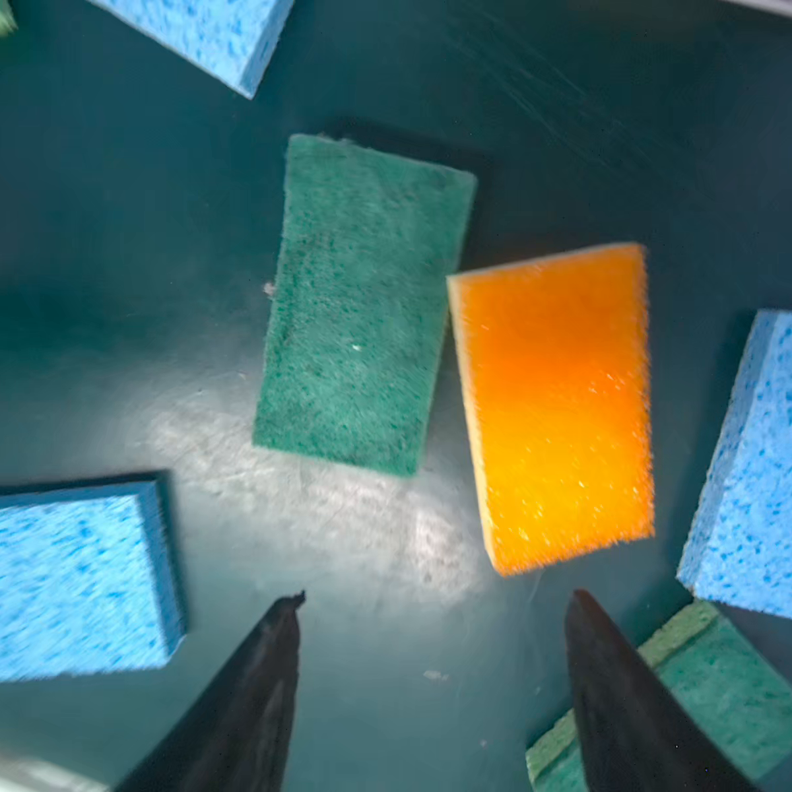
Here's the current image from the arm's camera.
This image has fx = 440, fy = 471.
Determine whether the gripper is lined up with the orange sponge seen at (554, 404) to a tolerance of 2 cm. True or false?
false

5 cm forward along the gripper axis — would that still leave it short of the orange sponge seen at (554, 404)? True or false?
true

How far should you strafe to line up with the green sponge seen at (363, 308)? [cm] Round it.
2 cm to the left

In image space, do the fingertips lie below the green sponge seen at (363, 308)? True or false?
true

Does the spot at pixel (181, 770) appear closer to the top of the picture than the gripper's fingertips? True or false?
false

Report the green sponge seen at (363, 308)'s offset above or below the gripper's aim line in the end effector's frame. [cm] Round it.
3 cm up

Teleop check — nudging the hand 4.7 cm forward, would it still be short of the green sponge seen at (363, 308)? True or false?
true

